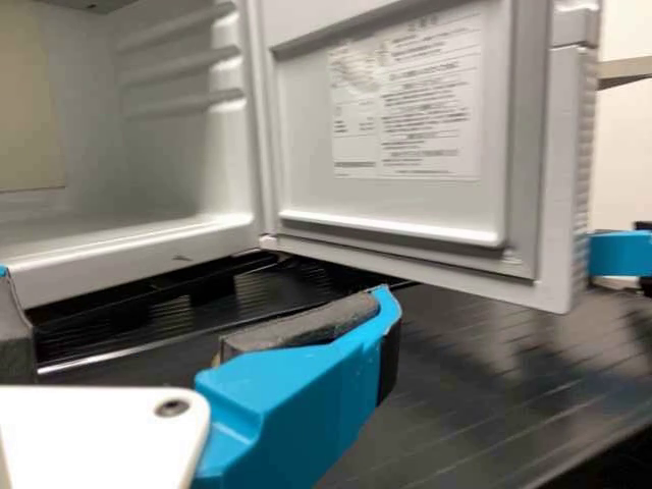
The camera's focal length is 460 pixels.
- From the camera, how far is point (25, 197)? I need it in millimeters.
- 615mm
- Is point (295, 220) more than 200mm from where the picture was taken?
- Yes
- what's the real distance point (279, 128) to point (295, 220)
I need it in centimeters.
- 9.8cm
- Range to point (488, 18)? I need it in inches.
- 11.4in
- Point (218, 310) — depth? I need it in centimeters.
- 45.6cm
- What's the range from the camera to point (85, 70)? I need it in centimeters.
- 64.6cm
